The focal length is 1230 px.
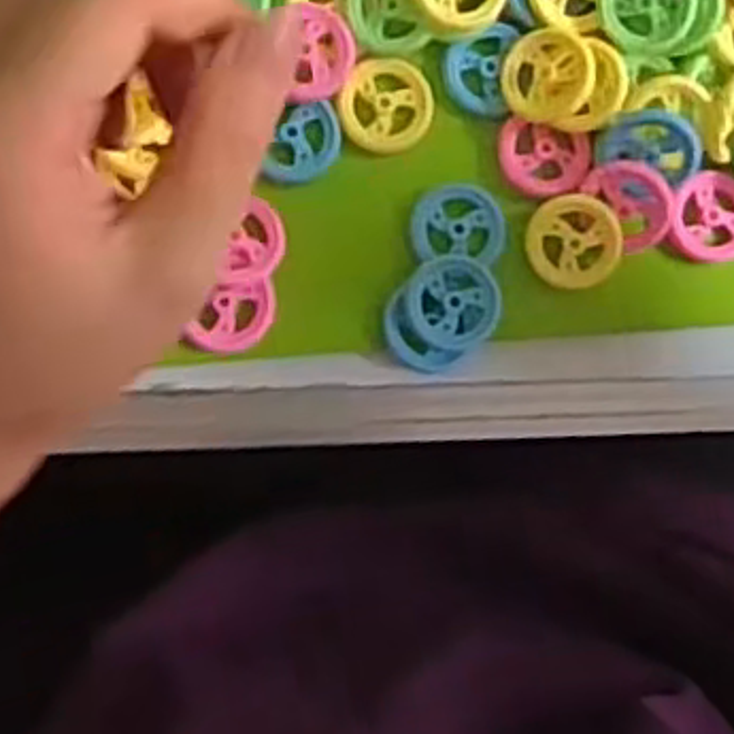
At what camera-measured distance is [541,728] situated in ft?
1.186

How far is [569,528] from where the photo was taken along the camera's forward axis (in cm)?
49.1

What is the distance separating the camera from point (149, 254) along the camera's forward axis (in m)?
0.271

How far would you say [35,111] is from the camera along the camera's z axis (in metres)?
0.254

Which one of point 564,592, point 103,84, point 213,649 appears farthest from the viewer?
point 564,592

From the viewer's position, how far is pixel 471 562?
0.458 metres

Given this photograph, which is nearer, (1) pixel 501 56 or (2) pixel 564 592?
(1) pixel 501 56

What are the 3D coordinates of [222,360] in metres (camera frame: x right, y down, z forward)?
(-0.044, -0.002, 0.385)

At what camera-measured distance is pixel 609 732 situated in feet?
1.181

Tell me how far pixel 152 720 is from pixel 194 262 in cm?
15.8

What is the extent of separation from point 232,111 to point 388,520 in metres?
0.253

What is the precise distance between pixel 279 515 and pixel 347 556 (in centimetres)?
3.9

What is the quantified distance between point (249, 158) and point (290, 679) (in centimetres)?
17.7

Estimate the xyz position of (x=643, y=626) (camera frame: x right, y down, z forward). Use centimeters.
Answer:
(10.3, 9.7, 46.0)

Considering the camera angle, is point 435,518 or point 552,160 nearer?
point 552,160

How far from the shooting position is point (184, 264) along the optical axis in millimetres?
276

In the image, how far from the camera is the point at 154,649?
1.325 feet

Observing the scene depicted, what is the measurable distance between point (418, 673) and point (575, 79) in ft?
0.621

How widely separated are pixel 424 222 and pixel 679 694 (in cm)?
17.5

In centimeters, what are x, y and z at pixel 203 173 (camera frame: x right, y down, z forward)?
(-3.5, -4.2, 26.8)

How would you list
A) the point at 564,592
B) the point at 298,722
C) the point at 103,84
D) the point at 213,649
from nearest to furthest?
the point at 103,84 → the point at 298,722 → the point at 213,649 → the point at 564,592

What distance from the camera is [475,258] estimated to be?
0.381m
